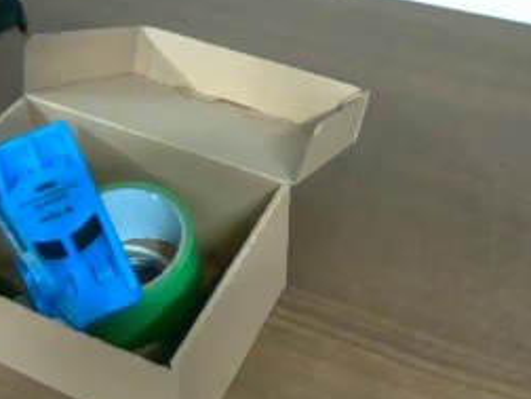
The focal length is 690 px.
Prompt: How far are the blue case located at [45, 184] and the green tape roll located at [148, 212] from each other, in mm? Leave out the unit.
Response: 67

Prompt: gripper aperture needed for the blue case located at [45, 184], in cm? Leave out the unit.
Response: 4.6

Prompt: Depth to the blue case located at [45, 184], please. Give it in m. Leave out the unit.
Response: 0.395

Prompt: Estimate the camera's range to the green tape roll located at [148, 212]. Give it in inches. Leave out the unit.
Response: 17.0

